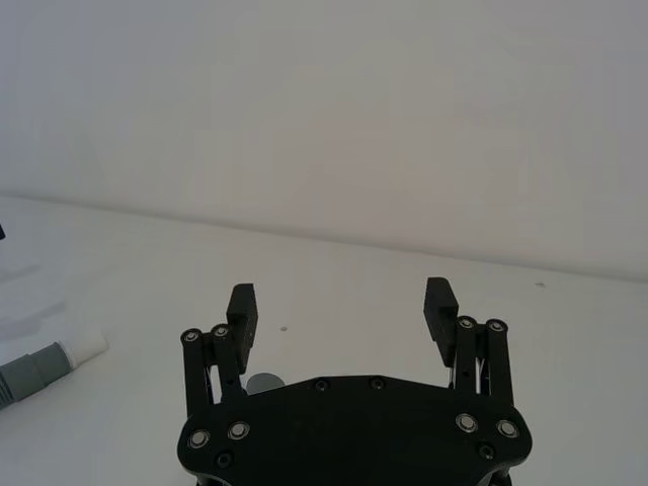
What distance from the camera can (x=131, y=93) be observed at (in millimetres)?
456

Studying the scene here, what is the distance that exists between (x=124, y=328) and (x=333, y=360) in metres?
0.186

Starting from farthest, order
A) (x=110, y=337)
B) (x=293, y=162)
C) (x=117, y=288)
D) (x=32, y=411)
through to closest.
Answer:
(x=293, y=162)
(x=117, y=288)
(x=110, y=337)
(x=32, y=411)

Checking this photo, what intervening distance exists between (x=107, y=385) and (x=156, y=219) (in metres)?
0.264

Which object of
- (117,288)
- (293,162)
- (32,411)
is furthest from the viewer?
(293,162)

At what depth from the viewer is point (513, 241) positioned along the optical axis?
1.415ft

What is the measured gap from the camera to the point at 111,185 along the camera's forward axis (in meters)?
0.527

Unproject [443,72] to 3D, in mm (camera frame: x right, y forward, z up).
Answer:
(110, 367, 158)

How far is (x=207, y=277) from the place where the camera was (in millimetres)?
411

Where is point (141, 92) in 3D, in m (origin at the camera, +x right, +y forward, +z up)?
(-0.211, 0.452, 0.172)

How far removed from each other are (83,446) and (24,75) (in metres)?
0.439

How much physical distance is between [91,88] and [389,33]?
0.347 m

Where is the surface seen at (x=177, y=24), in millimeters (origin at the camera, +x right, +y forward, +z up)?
(-152, 404, 224)

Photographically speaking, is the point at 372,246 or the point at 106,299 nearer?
the point at 106,299

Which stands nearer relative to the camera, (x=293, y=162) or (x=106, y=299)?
(x=106, y=299)

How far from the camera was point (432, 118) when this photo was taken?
1.281 feet

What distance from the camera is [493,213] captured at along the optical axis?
42.2cm

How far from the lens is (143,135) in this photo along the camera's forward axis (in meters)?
0.480

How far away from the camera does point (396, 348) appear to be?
339mm

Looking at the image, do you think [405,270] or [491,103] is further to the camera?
[405,270]

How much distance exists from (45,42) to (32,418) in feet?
1.325

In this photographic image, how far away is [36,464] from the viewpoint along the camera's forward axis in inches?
9.76
